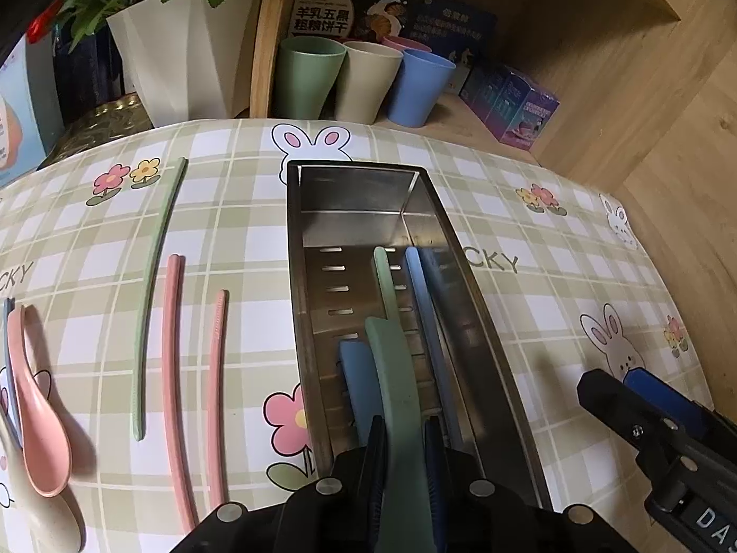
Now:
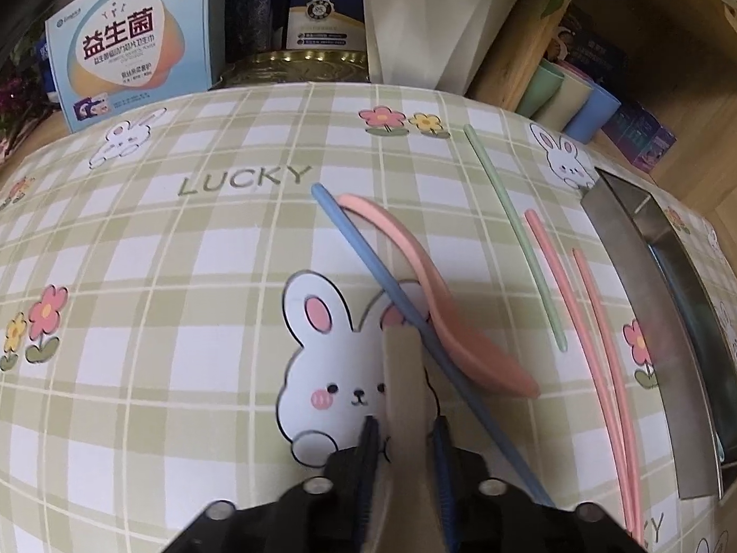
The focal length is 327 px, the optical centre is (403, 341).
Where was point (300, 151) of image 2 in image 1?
[35, 245]
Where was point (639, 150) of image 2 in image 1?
[507, 123]
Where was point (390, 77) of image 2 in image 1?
[154, 118]
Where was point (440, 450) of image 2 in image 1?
on the gripper
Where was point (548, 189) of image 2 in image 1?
[242, 210]
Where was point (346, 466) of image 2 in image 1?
on the gripper
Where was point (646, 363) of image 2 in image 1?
[306, 452]
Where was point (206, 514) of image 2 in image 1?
on the gripper
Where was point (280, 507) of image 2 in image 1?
on the gripper
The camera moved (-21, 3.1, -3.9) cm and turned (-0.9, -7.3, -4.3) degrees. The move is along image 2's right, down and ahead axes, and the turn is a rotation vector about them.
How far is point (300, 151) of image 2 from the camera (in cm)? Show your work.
Same point in image 1: (35, 245)
Lens distortion: too large to triangulate
Depth: about 19.8 cm
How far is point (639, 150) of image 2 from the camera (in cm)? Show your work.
Same point in image 1: (507, 123)
Lens distortion: too large to triangulate
Depth: about 41.4 cm
